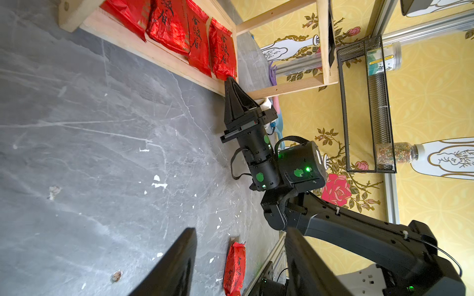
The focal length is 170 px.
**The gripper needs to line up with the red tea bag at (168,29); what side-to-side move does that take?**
Taken left-right from the claw, the red tea bag at (168,29) is located 8.6 cm left.

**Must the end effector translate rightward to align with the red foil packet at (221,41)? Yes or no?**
no

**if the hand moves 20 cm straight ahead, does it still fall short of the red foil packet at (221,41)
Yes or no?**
yes

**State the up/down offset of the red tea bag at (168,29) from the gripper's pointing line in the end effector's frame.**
To line the gripper up with the red tea bag at (168,29) in its own frame, it must move 11.4 cm up.

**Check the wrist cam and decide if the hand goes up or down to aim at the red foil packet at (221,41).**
In this camera frame, the fingers aim at the red foil packet at (221,41) once they move up.

